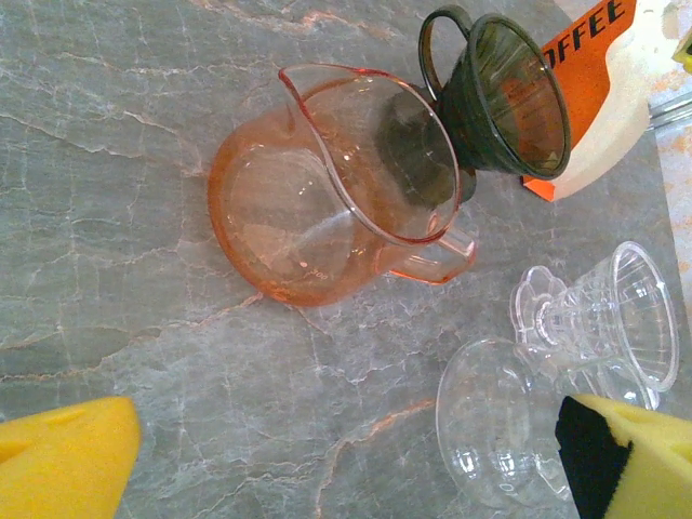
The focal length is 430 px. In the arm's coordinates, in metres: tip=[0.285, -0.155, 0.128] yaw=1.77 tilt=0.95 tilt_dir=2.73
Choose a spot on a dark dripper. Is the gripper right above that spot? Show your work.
Dark dripper: at (508, 97)
Spot straight below the gripper: (177, 401)
Offset right in the image ~ 0.184 m
Offset up in the image ~ 0.197 m
Image right, in the arm's axes = (cos(yaw), sin(yaw)) = (cos(1.77), sin(1.77)) = (-0.198, 0.980)
Image up, in the arm's axes = (-sin(yaw), cos(yaw)) = (-0.980, -0.198)
Move = offset right * image right + offset up * image up = 0.184 * (-0.198, 0.980) + 0.197 * (-0.980, -0.198) = (-0.229, 0.141) m
Goal = tip + move = (0.285, -0.155) + (-0.229, 0.141) = (0.056, -0.014) m
Distance to move = sqrt((-0.229)**2 + 0.141**2) = 0.269 m
Lined up (within 0.02 m)? 0.269 >= 0.02, so no
